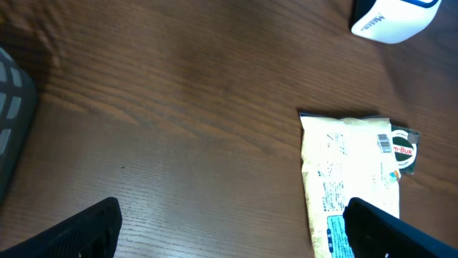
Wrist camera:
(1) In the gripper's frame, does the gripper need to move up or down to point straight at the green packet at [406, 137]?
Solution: Down.
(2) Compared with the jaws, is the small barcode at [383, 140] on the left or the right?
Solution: Right.
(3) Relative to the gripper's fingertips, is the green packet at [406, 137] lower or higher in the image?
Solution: Higher.
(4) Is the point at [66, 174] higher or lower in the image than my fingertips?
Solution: Higher.
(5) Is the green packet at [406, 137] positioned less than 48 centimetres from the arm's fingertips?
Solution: Yes.
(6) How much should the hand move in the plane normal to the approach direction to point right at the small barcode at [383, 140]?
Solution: Right 19.8 centimetres; down 7.2 centimetres.
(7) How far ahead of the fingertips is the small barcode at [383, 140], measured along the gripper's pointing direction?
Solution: About 19.1 centimetres.
